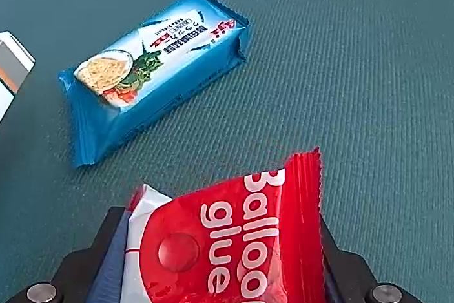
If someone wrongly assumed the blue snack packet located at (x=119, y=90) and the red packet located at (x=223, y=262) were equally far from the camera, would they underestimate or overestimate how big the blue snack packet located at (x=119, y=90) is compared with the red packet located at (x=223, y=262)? Underestimate
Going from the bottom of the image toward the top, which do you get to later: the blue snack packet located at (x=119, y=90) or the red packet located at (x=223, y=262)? The blue snack packet
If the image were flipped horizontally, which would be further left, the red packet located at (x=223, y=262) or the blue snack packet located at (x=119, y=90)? The red packet
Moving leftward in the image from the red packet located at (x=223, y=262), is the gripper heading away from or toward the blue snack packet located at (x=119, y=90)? Toward
